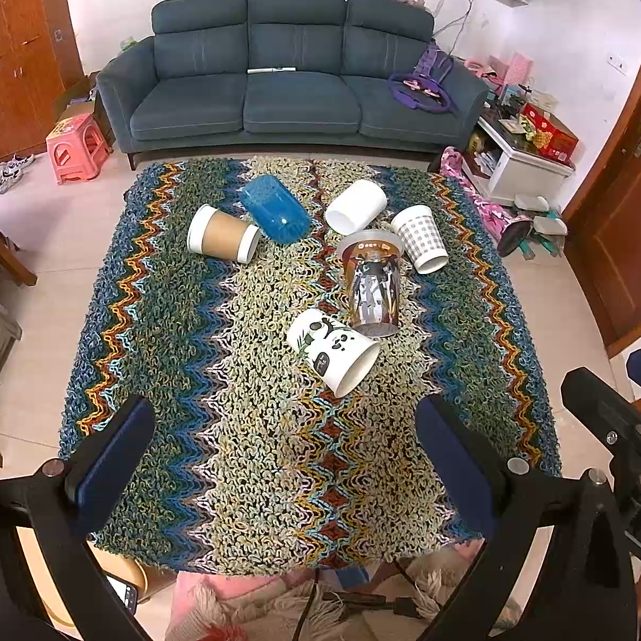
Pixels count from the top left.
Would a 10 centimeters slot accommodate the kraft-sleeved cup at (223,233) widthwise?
yes
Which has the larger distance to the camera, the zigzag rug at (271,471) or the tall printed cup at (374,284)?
The tall printed cup is the farther one.
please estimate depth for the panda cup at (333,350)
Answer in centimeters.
It's about 31.5 centimeters away.
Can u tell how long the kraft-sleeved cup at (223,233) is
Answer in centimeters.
9.2 centimeters end to end.
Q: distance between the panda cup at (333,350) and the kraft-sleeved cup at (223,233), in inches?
Roughly 8.1 inches in a straight line.
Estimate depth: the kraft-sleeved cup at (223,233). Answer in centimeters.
It's roughly 40.5 centimeters from the lens.
